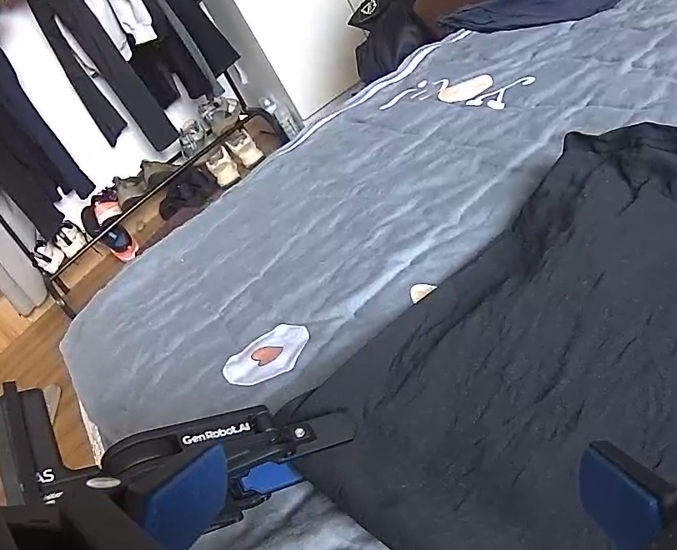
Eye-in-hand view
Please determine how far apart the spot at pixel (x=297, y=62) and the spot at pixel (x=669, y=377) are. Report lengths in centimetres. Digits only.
204.2
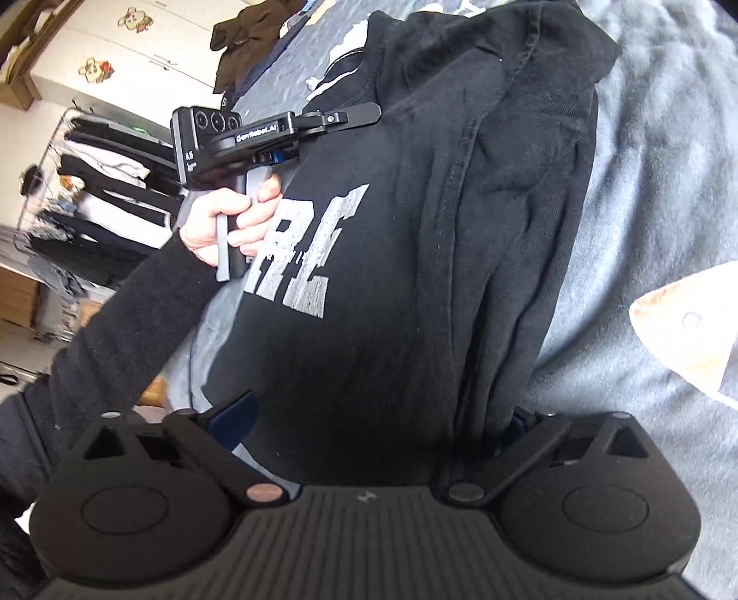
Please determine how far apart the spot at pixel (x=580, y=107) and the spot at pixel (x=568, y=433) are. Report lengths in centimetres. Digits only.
12.0
